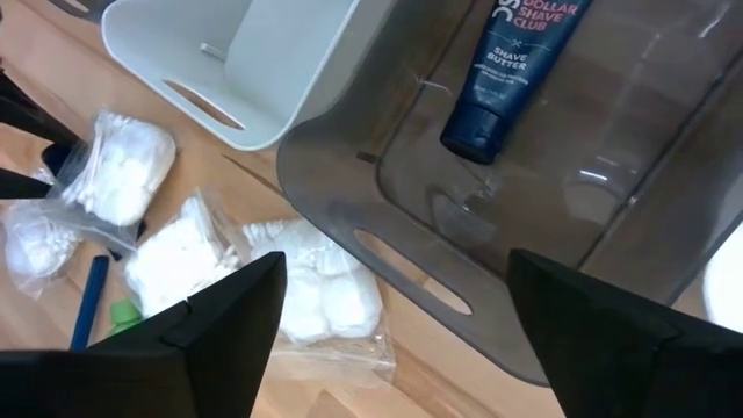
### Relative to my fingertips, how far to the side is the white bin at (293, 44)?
0.061 meters left.

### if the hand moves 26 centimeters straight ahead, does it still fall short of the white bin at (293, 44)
No

